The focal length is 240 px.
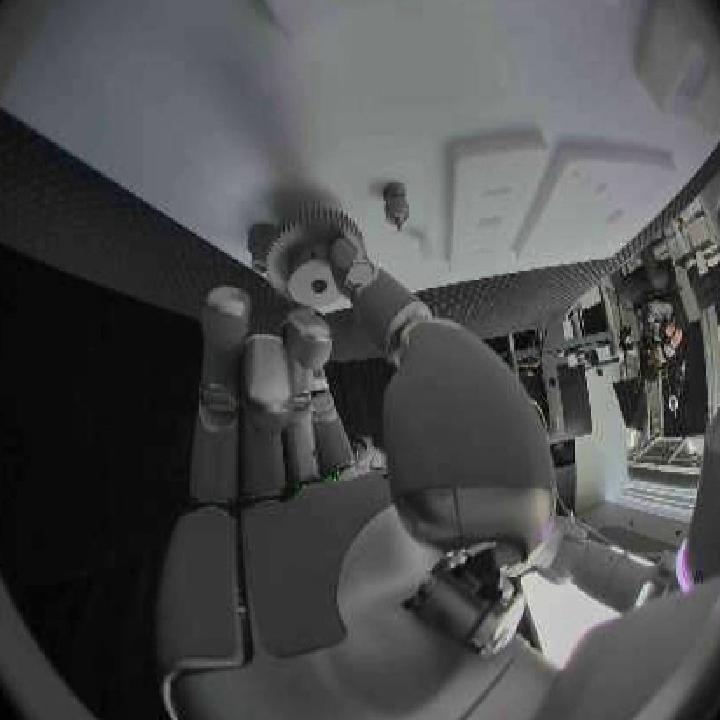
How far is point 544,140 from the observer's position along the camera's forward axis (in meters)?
0.08

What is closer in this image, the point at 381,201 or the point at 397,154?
the point at 397,154

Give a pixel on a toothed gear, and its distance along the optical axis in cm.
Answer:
(318, 266), 12.5 cm

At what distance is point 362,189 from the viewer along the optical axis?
0.389 ft

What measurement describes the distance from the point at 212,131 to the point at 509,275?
0.29 meters

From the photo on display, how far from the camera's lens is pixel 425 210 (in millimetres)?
137

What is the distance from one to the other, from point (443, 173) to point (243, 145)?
103 mm

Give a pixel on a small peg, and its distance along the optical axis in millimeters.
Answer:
(397, 200), 115 millimeters

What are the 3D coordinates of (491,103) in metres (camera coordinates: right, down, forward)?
(0.057, -0.086, 0.067)

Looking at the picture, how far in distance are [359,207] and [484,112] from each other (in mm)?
83

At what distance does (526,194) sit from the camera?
110mm

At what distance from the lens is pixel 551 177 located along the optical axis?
3.73 inches

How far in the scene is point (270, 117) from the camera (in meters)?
0.07

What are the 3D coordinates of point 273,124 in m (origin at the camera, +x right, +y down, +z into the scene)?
(-0.037, -0.079, 0.076)

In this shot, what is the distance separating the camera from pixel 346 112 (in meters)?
0.08

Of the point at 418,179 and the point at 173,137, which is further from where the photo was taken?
the point at 418,179

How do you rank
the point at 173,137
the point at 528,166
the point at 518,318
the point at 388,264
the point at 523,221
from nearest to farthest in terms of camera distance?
the point at 173,137
the point at 528,166
the point at 523,221
the point at 388,264
the point at 518,318

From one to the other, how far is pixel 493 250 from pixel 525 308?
0.862ft

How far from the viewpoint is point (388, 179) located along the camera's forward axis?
11.2cm
